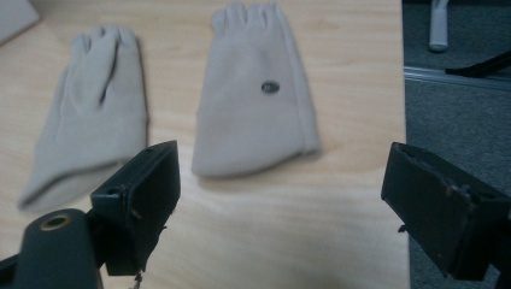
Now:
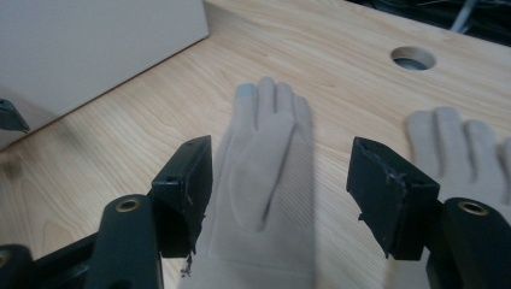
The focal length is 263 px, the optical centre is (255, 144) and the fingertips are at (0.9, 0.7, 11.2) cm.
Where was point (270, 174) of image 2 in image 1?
[102, 72]
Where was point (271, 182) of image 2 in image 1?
[104, 76]
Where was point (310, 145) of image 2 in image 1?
[137, 54]
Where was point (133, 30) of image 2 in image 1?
out of view
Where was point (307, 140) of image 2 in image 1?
[134, 51]
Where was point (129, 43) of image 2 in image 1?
out of view
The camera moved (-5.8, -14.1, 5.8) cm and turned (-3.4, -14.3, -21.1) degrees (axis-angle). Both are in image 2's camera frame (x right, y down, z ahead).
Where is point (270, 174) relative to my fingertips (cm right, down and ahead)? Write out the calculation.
Match in image 1: (102, 72)
Lens distortion: small
Without the rotation = (102, 72) rotated by (3.4, 14.3, 21.1) degrees = (211, 27)
Parallax in y = 27 - 174 = -147 px
Pixels from centre = 27 - 144 = -117 px
Depth = (focal length × move down - pixels from centre × move ahead) / parallax = (263 × (-14.1) - (-117) × 5.8) / (-147) = (-3708.3 - (-678.6)) / (-147) = -3029.7 / (-147) = 20.6 cm
Right of the camera = (x - centre x) × depth / focal length = (270 - 255) × 20.6 / 263 = 1.2 cm
Down from the camera = (y - centre y) × depth / focal length = (174 - 144) × 20.6 / 263 = 2.3 cm
Offset = (right, down, depth) - fingertips = (1.2, 2.3, 20.6) - (0.9, 0.7, 11.2) = (0.3, 1.6, 9.4) cm
Between the fingers? no
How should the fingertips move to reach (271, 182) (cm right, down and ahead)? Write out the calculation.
Match in image 1: (104, 76)
Lens distortion: small
Without the rotation = (104, 76) rotated by (3.4, 14.3, 21.1) degrees = (212, 31)
Parallax in y = 31 - 182 = -151 px
Pixels from centre = 31 - 144 = -113 px
Depth = (focal length × move down - pixels from centre × move ahead) / parallax = (263 × (-14.1) - (-113) × 5.8) / (-151) = (-3708.3 - (-655.4)) / (-151) = -3052.9 / (-151) = 20.2 cm
Right of the camera = (x - centre x) × depth / focal length = (271 - 255) × 20.2 / 263 = 1.2 cm
Down from the camera = (y - centre y) × depth / focal length = (182 - 144) × 20.2 / 263 = 2.9 cm
Offset = (right, down, depth) - fingertips = (1.2, 2.9, 20.2) - (0.9, 0.7, 11.2) = (0.3, 2.2, 9.0) cm
Between the fingers? no
